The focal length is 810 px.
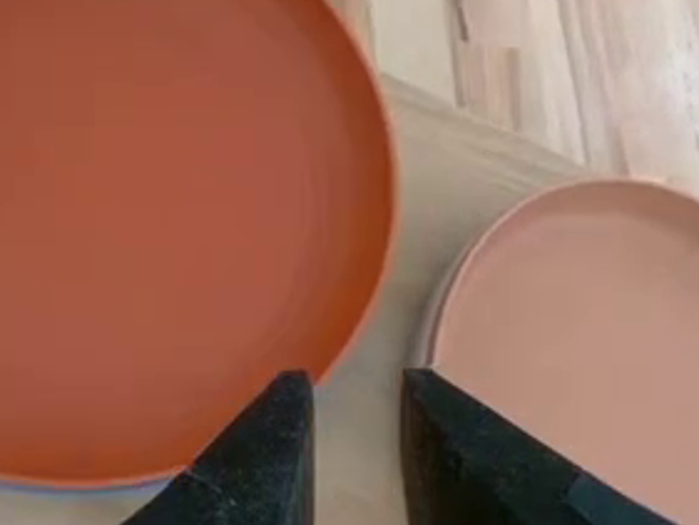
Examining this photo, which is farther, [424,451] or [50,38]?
[50,38]

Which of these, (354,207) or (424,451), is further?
(354,207)

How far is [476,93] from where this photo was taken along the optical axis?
413mm

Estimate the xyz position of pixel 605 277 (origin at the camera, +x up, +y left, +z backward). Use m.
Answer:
(-0.006, -0.103, -0.334)

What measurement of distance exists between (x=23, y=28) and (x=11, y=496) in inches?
6.45

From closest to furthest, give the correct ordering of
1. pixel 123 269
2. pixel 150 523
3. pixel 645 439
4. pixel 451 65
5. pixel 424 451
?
pixel 150 523 → pixel 424 451 → pixel 123 269 → pixel 645 439 → pixel 451 65

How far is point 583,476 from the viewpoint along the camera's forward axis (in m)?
0.075

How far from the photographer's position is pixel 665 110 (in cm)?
45.5

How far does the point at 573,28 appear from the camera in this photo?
0.451m

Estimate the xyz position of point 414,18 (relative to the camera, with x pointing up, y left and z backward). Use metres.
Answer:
(0.125, -0.032, -0.414)

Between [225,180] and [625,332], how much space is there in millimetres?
173

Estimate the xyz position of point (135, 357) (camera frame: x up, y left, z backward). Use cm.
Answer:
(-3.0, 6.8, -24.9)

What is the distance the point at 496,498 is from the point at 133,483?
16.9 centimetres

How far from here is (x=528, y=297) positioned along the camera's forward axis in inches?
12.55

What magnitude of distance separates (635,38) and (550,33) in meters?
0.056

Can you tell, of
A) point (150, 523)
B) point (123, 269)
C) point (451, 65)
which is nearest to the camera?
point (150, 523)

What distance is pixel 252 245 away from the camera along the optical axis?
0.895ft

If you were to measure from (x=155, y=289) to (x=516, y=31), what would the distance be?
268 mm

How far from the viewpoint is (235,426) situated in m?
0.085

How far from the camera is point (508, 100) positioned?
0.418 m

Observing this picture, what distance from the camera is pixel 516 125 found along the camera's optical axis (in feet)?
1.359

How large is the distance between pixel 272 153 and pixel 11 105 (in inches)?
3.51

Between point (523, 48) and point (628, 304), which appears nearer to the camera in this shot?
point (628, 304)
